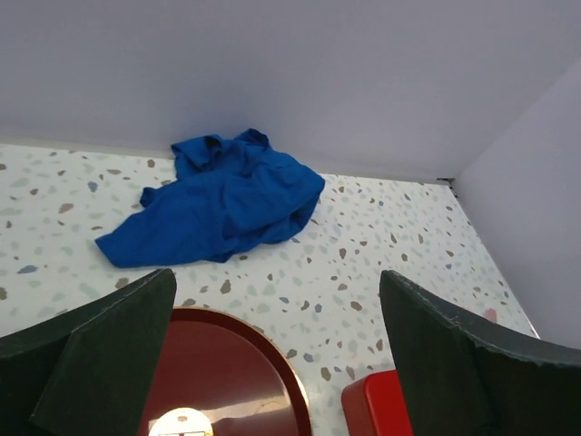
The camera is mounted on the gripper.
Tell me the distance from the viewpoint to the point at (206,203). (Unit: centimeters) 53.2cm
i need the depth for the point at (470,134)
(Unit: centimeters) 82.9cm
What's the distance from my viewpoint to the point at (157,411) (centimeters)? 39.7cm
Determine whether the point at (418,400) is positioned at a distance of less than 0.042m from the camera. no
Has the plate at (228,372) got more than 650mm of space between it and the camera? no
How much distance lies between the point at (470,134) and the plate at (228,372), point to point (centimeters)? 74.2cm
